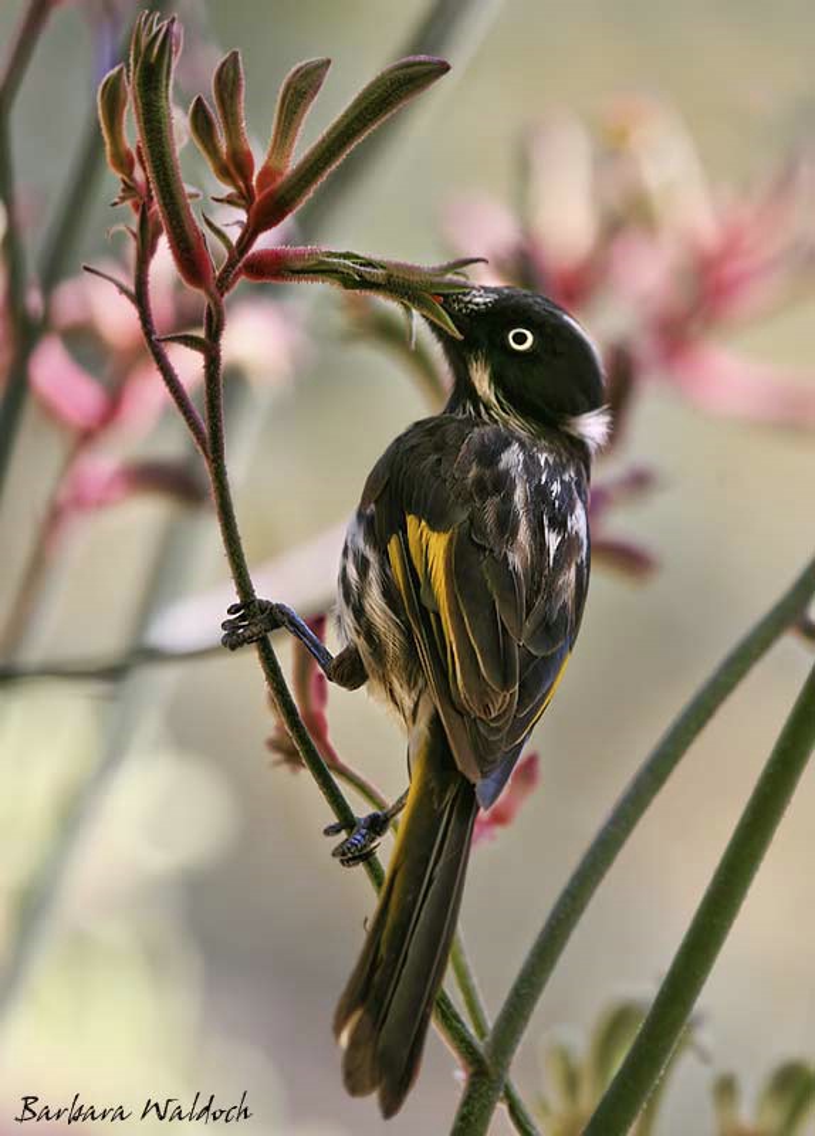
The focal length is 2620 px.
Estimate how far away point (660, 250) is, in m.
0.752
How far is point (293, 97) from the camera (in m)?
0.428
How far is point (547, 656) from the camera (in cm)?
56.1
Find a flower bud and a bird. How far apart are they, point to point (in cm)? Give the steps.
Flower bud: pixel (166, 152), depth ≈ 41.8 cm
Bird: pixel (456, 632), depth ≈ 55.5 cm
Offset in the image plane ≈ 9.4 cm
Depth offset = 55.5 − 41.8 = 13.7 cm
Straight-line distance = √(offset in the image plane² + depth offset²) = √(9.4² + 13.7²) = 16.6 cm
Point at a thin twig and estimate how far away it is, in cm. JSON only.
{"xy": [154, 340], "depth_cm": 42.2}
